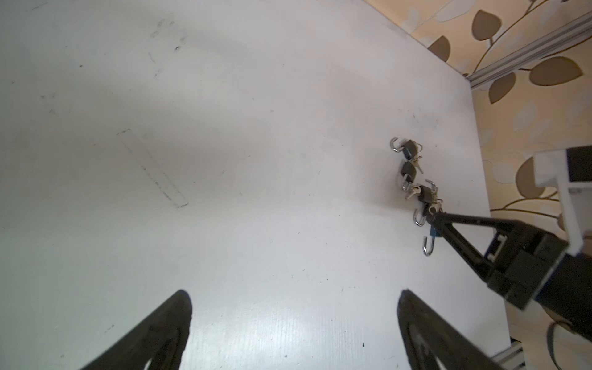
### In image terms, is the shackle near x=427, y=247 left of the end effector?
No

### How far should I advance the hand so its fingertips are level with the shackle near x=427, y=247, in cm?
25.0 centimetres

